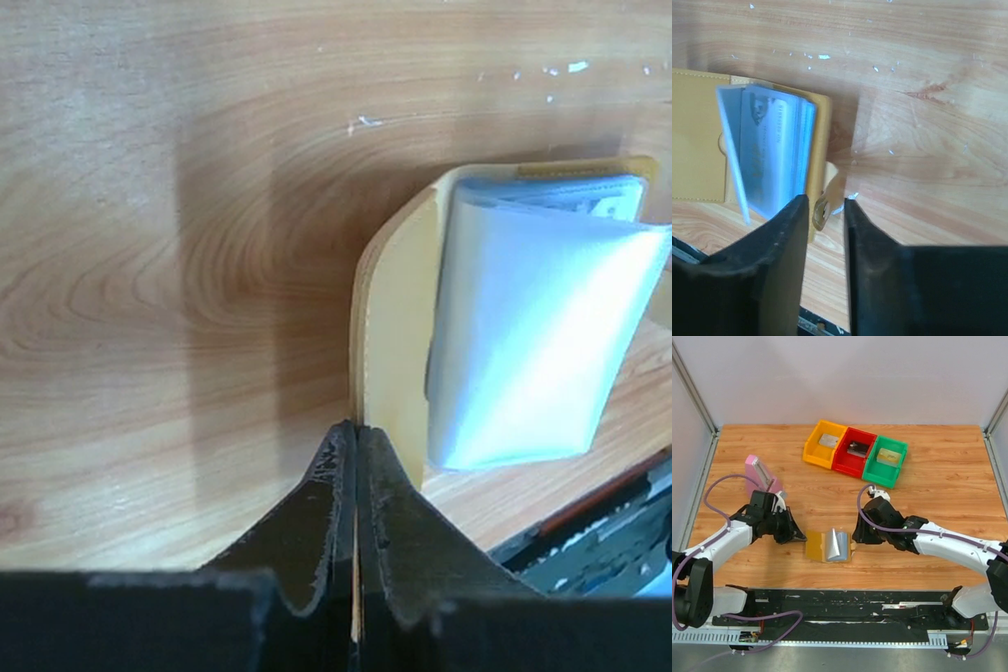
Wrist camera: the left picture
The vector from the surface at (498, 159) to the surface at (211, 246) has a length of 94 millimeters.
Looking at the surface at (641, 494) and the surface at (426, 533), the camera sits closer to the surface at (426, 533).
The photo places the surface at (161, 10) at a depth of 133 millimeters.
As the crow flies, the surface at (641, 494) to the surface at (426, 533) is 385 millimeters.
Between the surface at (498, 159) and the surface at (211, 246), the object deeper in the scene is the surface at (498, 159).
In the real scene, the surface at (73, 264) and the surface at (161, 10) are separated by 51 millimeters, point to point.
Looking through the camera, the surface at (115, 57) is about 132 millimeters away.
